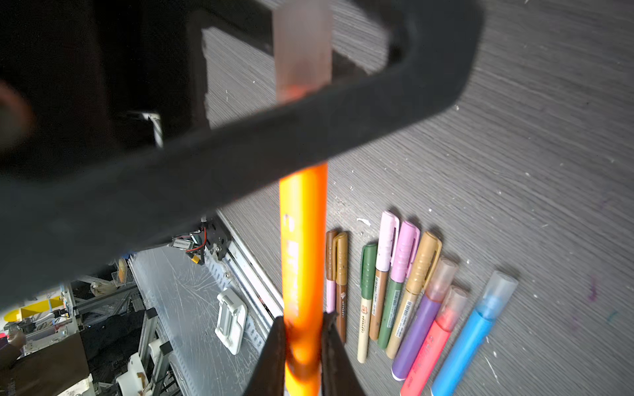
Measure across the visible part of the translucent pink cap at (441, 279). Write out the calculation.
Real size ≈ 3.8 cm
Opposite edges: (432, 300), (450, 260)
Apparent size = √((450 - 432)² + (300 - 260)²) = 44 px
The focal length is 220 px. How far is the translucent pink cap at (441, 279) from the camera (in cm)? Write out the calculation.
Depth = focal length · real size / apparent size = 220 · 3.8 / 44 = 19.0 cm
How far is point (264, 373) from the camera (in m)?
0.063
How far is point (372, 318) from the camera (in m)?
0.242
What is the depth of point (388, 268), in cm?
22.7
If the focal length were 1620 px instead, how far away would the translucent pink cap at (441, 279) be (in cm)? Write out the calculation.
Depth = focal length · real size / apparent size = 1620 · 3.8 / 44 = 139.9 cm
